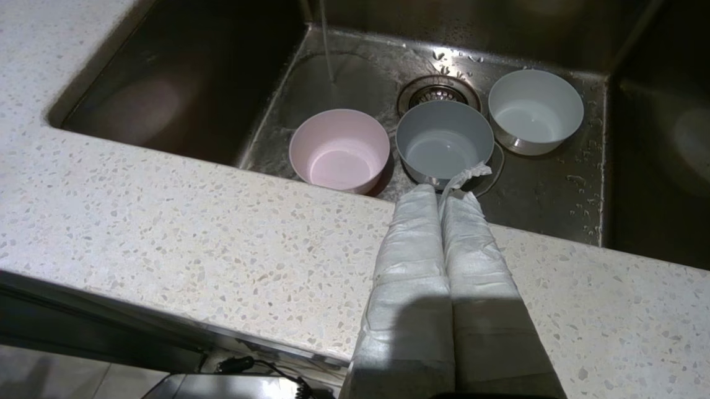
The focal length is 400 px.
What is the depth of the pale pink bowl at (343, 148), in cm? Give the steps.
Actual span ≈ 12.2 cm
Edge pixels: (292, 137), (387, 159)
Span in pixels = sqrt((387 - 292)^2 + (159 - 137)^2) = 98 px
Depth = focal length * actual span / span in pixels = 400 * 12.2 / 98 = 49.8 cm
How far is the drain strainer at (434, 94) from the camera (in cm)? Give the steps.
Actual span ≈ 11.1 cm
Edge pixels: (398, 96), (475, 92)
Span in pixels = sqrt((475 - 398)^2 + (96 - 92)^2) = 77 px
Depth = focal length * actual span / span in pixels = 400 * 11.1 / 77 = 57.7 cm
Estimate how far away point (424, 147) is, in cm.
53.2
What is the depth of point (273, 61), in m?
0.570
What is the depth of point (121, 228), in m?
0.240
